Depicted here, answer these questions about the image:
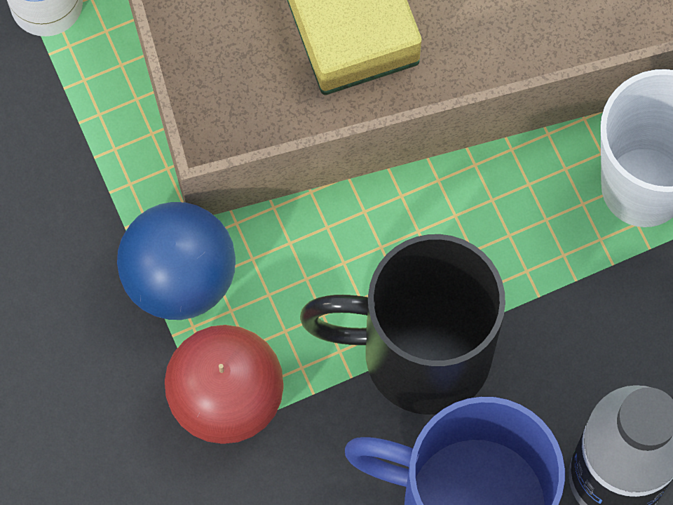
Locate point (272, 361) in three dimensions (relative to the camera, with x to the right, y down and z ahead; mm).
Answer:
(-35, 60, 1322)

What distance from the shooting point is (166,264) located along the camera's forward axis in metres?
1.319

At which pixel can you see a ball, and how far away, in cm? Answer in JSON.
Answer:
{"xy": [176, 261], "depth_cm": 131.9}

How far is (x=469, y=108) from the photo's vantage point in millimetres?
1342

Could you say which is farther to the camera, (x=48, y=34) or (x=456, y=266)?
(x=48, y=34)

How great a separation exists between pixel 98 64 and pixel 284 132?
12.0 centimetres

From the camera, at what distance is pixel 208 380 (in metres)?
1.305

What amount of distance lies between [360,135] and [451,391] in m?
0.151

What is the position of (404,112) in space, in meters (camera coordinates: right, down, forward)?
(0.038, -0.078, 1.334)

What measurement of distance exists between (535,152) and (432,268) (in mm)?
122

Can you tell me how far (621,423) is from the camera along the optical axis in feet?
3.967

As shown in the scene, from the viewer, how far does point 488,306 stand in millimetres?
1319

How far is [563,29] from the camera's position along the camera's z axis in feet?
4.679

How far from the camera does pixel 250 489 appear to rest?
1348 mm

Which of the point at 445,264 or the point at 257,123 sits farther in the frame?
the point at 257,123

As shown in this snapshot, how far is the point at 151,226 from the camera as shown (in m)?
1.328

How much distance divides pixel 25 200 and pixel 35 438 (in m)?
0.142
